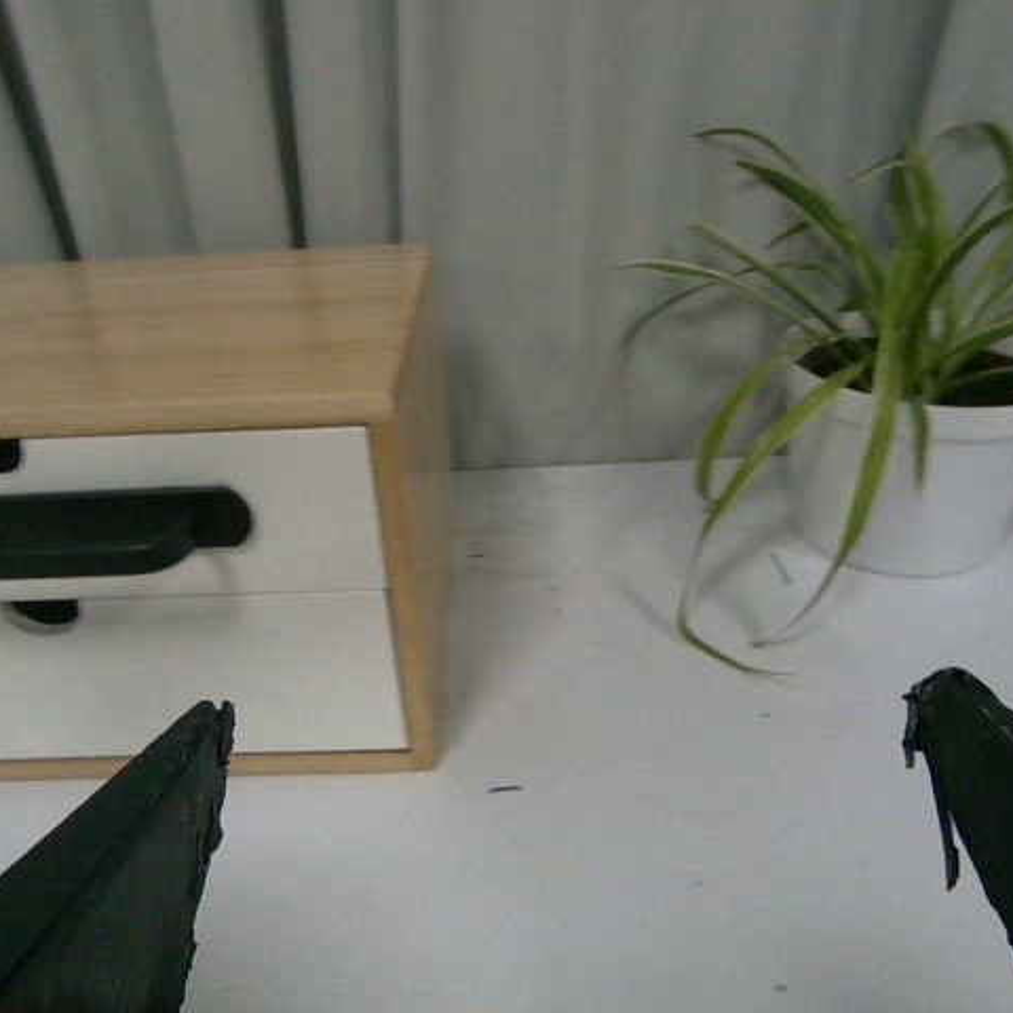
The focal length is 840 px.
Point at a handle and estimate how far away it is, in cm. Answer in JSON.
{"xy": [5, 530], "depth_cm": 34.4}
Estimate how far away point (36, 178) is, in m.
0.574
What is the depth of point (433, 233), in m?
0.601
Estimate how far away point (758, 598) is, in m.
0.555
